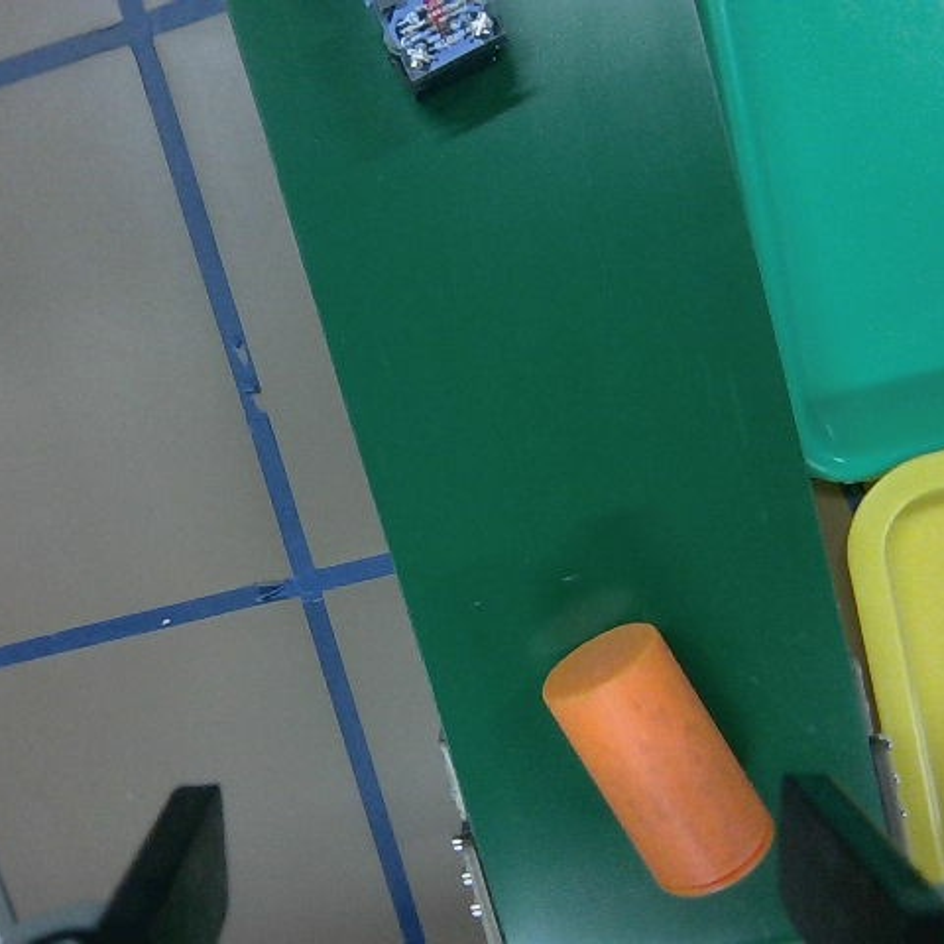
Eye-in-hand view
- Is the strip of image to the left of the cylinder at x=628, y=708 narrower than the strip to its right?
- no
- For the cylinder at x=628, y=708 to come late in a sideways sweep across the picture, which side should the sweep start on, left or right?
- left
